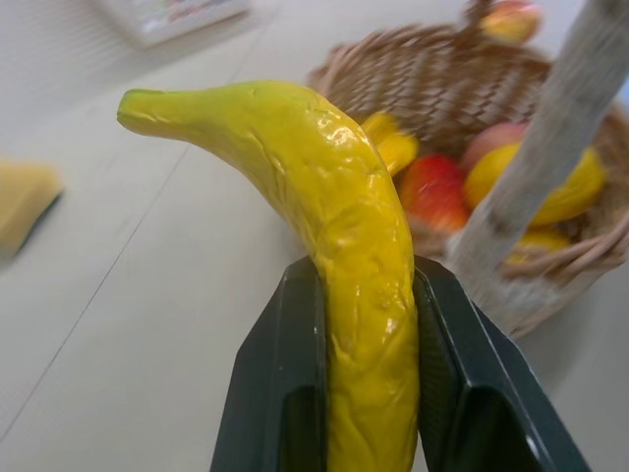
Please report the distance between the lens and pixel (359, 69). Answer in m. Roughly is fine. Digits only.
0.27

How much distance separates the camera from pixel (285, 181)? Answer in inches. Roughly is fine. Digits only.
3

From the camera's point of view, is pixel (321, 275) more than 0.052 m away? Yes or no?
yes

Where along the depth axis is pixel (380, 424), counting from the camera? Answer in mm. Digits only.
64

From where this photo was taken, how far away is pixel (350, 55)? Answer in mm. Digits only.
267

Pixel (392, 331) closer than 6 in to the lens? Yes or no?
yes

